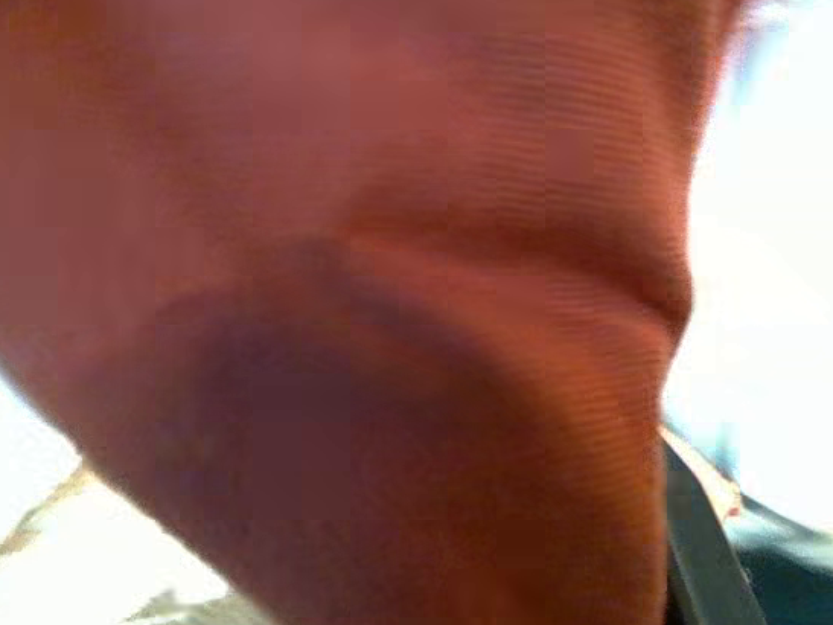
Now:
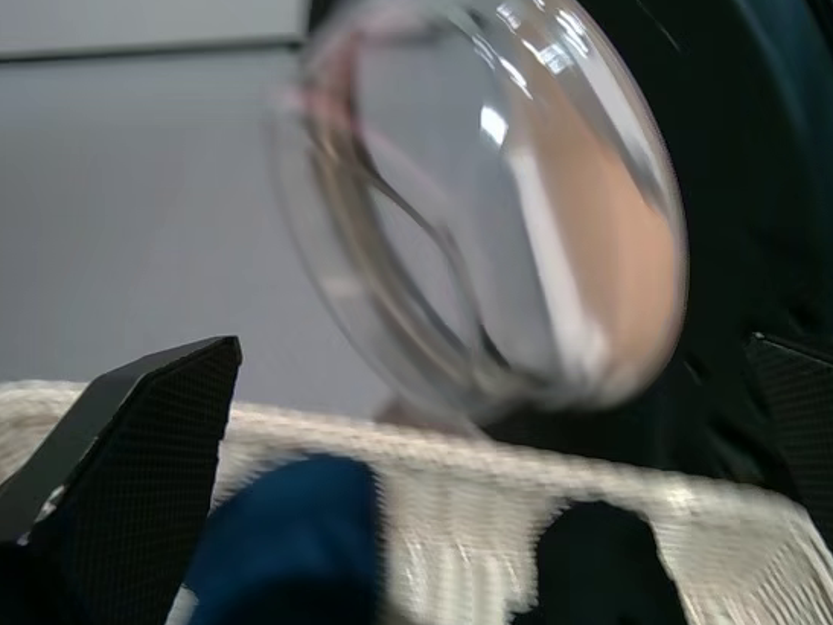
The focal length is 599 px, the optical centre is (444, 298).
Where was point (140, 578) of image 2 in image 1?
on the gripper
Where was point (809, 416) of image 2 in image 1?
on the gripper
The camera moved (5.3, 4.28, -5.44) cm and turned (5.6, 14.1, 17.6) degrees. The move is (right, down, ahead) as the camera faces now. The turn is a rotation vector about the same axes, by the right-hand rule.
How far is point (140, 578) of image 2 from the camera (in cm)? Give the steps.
Same point in image 1: it moves with the camera, so can't triangulate
Estimated depth ≈ 7.4 cm
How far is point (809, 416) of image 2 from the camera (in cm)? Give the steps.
Same point in image 1: it moves with the camera, so can't triangulate
Estimated depth ≈ 9.2 cm
